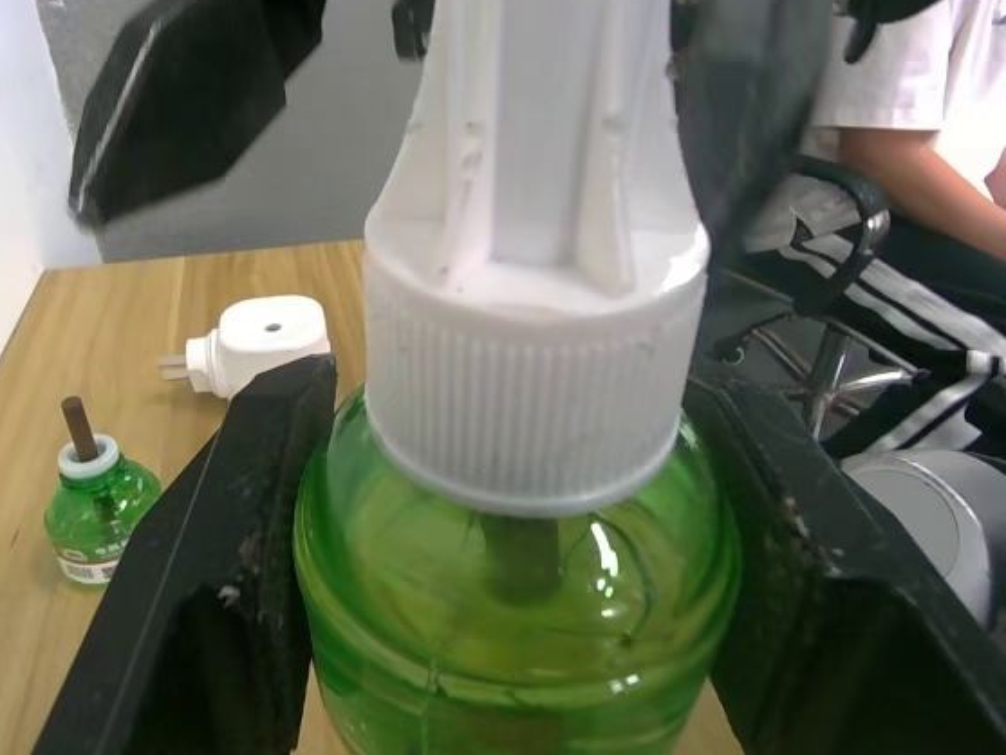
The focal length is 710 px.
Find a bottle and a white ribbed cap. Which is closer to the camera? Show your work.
Bottle: pixel (109, 492), depth: about 26.7 cm
White ribbed cap: pixel (539, 244), depth: about 5.5 cm
Comparison: 5.5 < 26.7
Closer: white ribbed cap
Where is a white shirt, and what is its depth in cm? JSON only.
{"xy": [931, 73], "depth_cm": 83.4}
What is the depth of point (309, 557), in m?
0.06
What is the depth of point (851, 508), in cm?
6.1
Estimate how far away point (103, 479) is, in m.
0.26
